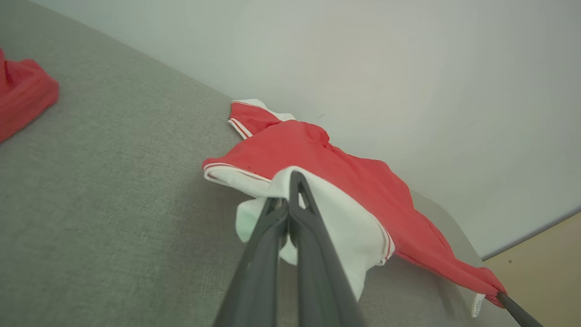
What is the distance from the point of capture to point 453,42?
1.702ft

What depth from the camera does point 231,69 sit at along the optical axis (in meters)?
0.512

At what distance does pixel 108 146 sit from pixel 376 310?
33.2 cm

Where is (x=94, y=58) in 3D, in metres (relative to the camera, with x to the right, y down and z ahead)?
(-0.258, -0.139, 0.296)

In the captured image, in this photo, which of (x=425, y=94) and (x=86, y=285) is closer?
(x=86, y=285)

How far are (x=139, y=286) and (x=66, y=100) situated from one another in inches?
7.95

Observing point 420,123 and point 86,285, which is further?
point 420,123

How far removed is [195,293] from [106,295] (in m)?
0.057

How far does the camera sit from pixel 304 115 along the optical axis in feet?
1.946

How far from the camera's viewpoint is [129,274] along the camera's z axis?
6.04 inches

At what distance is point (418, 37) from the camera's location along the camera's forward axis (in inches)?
20.01

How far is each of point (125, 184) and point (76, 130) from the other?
0.073 m

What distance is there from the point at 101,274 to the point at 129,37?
48.9 centimetres

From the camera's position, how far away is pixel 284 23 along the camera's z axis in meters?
0.470

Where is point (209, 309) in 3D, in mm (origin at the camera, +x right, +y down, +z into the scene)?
(-60, 110, 166)

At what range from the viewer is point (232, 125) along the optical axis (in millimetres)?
355

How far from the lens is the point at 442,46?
0.521 m

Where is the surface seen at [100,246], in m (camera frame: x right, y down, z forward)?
(-0.135, 0.059, 0.155)

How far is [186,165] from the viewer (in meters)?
0.247

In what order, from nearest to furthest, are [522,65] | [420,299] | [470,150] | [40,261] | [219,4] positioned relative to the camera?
[40,261]
[420,299]
[219,4]
[522,65]
[470,150]

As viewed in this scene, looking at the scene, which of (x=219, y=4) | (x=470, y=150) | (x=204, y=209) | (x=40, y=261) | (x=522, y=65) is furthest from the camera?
(x=470, y=150)

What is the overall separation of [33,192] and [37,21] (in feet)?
0.994

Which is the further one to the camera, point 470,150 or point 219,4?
point 470,150
